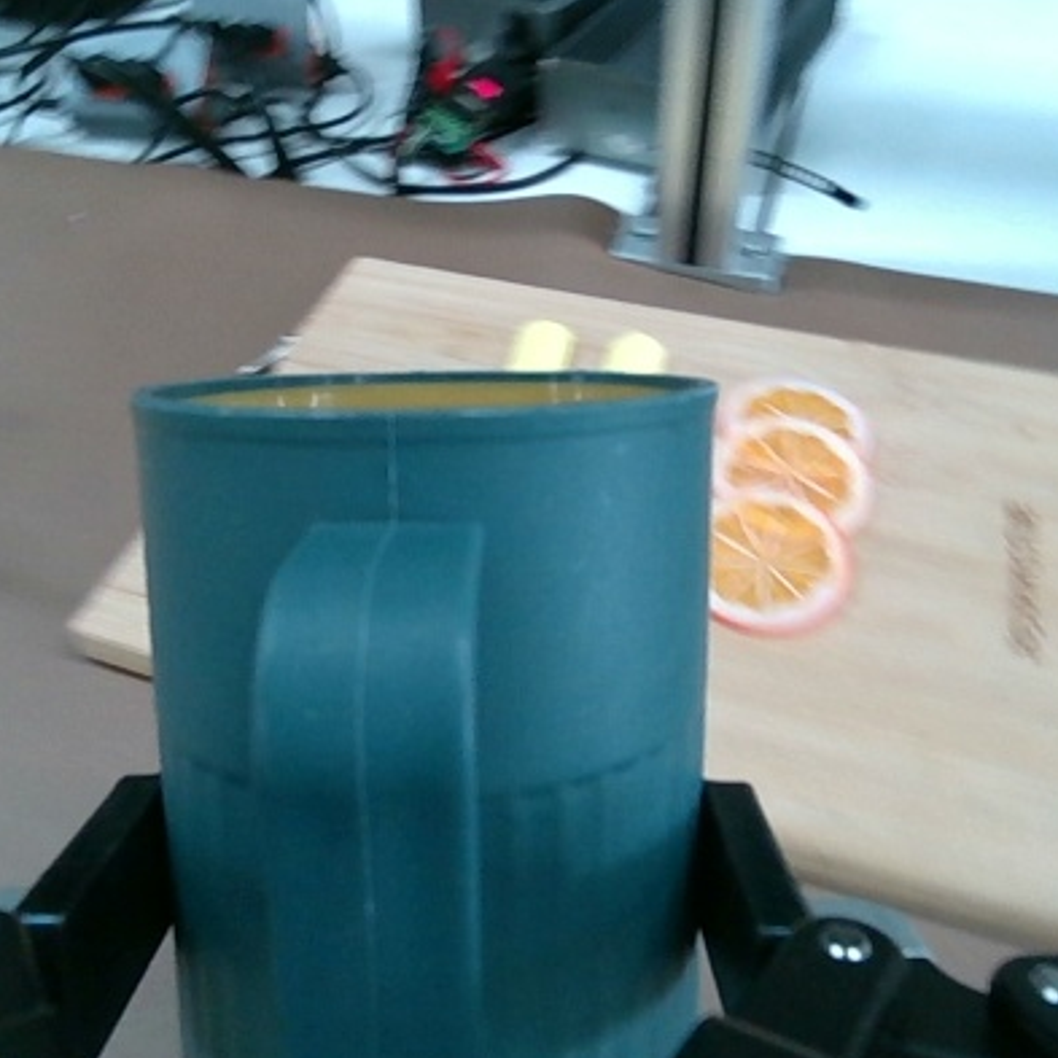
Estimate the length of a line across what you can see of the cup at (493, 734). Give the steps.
Real size ≈ 6.4 cm
Opposite edges: (160, 734), (701, 734)
Apparent size = 701 - 160 = 541 px
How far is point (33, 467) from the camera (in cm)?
43.6
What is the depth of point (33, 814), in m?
0.322
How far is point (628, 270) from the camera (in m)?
0.517
